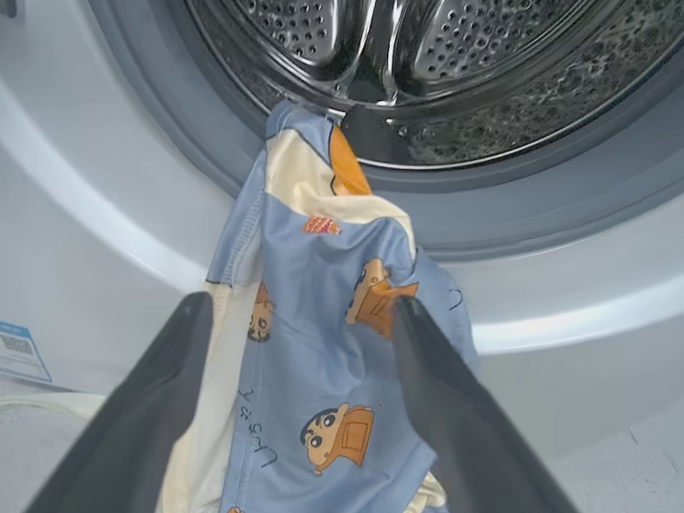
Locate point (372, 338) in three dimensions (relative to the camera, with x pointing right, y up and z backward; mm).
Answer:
(18, -49, -265)

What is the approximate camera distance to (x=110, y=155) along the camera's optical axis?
255 mm

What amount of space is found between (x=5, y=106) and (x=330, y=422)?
262mm

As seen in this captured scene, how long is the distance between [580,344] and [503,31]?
38.1cm

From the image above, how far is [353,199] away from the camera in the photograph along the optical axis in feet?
0.86

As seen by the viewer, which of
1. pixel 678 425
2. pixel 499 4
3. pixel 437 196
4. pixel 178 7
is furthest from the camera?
pixel 678 425

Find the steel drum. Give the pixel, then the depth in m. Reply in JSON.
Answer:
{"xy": [375, 48], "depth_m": 0.550}

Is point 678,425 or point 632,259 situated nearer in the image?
point 632,259

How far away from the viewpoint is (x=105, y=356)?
399 mm

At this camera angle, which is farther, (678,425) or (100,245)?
(678,425)

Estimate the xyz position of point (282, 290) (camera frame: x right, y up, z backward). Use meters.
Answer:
(-0.034, -0.020, -0.257)

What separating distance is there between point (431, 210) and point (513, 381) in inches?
6.53

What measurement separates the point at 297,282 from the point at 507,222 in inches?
5.38

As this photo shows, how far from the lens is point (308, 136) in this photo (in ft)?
0.86

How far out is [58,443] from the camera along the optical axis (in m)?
0.45

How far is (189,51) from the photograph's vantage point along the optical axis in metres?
0.24

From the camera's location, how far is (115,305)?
1.106ft

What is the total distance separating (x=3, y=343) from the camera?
0.41 meters
